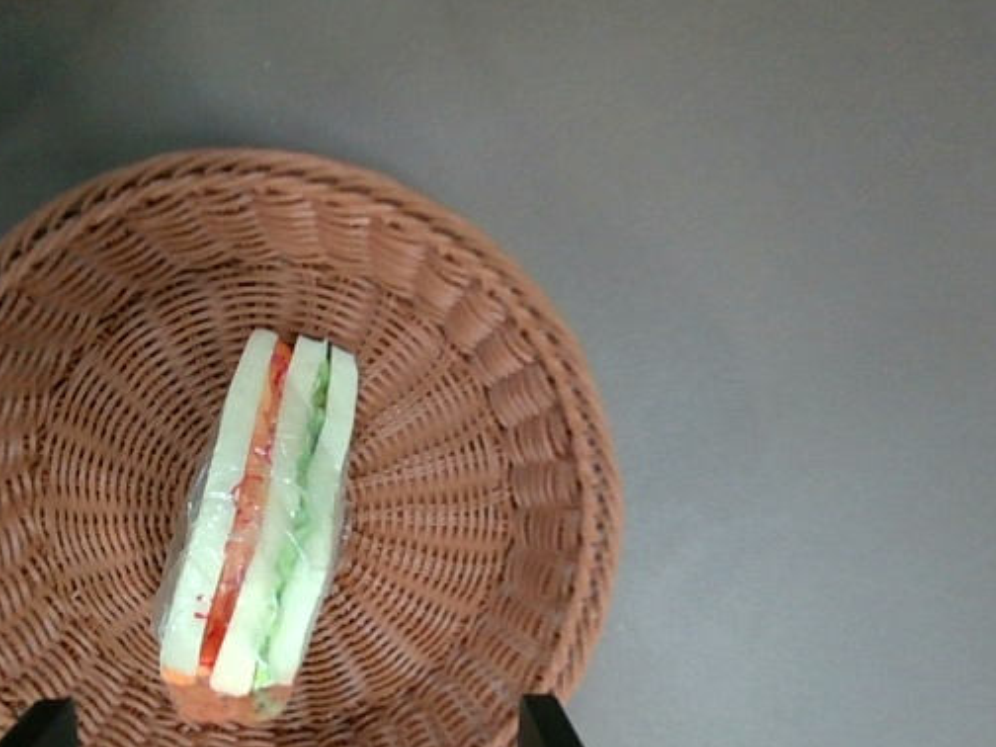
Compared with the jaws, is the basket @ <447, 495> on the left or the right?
right
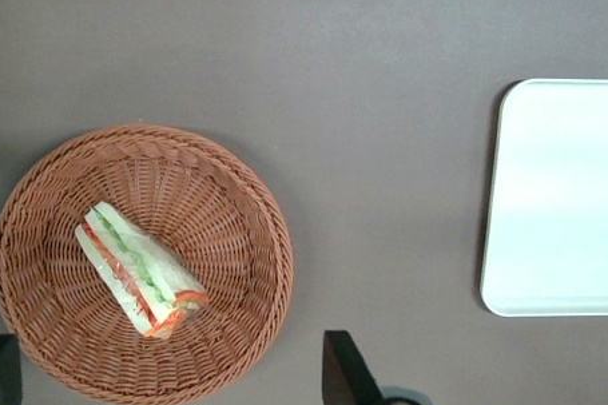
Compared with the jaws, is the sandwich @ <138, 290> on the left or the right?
left
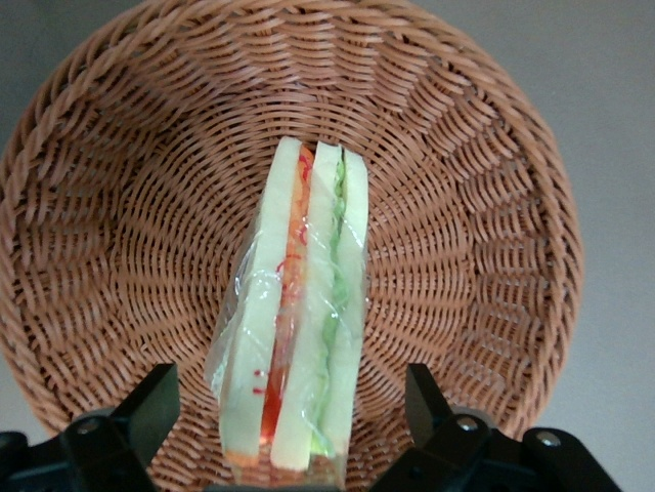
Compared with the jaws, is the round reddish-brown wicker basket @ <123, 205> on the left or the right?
left
